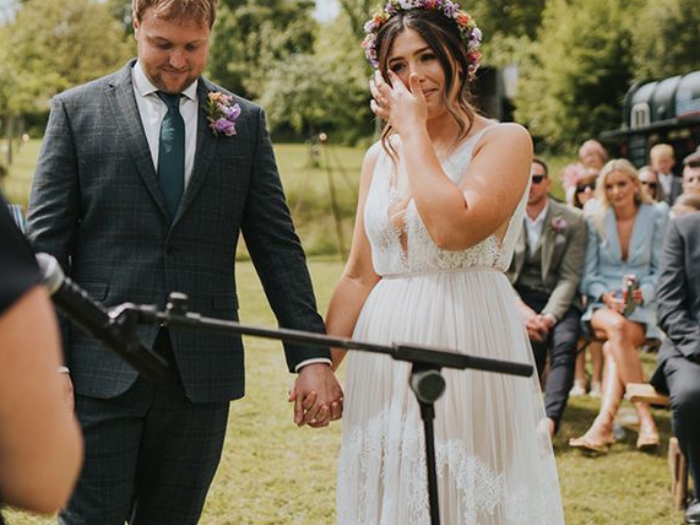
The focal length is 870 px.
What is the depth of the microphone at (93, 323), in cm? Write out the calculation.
Opposite edges: (36, 257), (162, 374)
Real span across the line of sight ≈ 28.2 cm
Apparent span = √((162 - 36)² + (374 - 257)²) = 172 px
Distance from the camera = focal length × real span / apparent span = 870 × 28.2 / 172 = 142.6 cm
